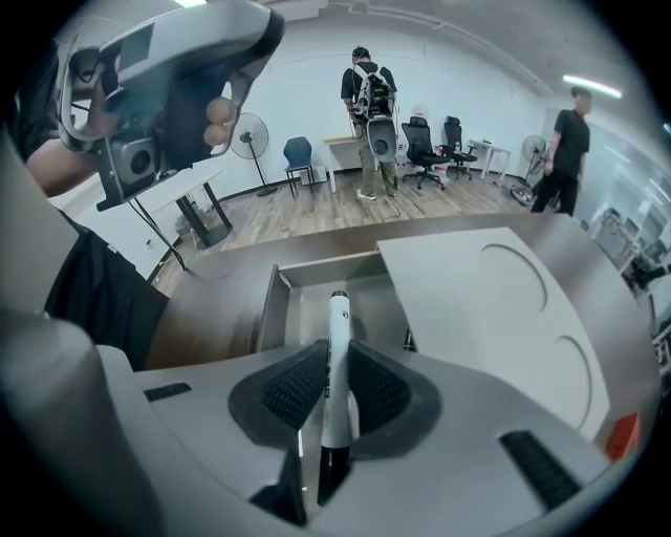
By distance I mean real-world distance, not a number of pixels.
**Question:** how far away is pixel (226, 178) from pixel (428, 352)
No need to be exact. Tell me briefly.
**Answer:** Approximately 4.0 m.

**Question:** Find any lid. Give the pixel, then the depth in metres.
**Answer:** (481, 305), 0.1 m

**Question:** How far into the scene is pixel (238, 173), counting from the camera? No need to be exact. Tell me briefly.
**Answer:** It's 2.6 m away.

